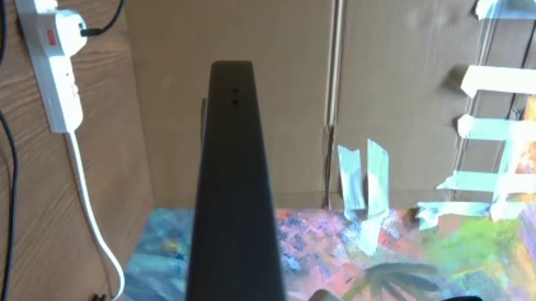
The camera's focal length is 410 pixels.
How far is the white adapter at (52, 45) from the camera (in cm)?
48.2
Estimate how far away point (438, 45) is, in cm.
87.5
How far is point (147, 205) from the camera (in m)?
1.005
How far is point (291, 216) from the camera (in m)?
1.074
